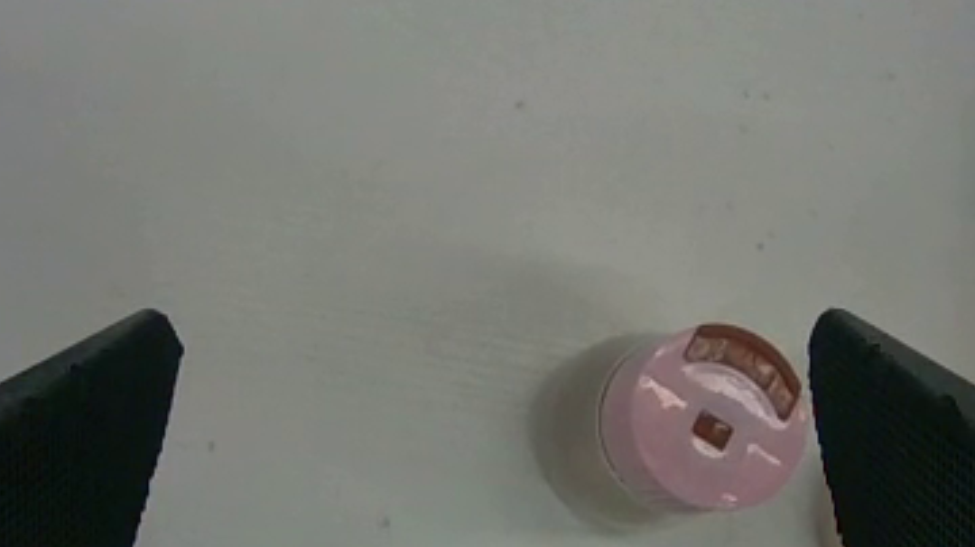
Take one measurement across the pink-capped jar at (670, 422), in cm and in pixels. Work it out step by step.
Real size ≈ 4.3 cm
Endpoints: (656, 338), (686, 511)
Size in the image = sqrt((686 - 656)^2 + (511 - 338)^2) = 176 px
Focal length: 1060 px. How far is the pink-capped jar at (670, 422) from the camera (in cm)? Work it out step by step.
Depth = focal length * real size / size in the image = 1060 * 4.3 / 176 = 25.9 cm
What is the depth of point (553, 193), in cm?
38.2
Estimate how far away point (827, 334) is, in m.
0.14
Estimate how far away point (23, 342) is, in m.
0.34
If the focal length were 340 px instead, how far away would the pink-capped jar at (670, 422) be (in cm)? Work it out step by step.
Depth = focal length * real size / size in the image = 340 * 4.3 / 176 = 8.3 cm
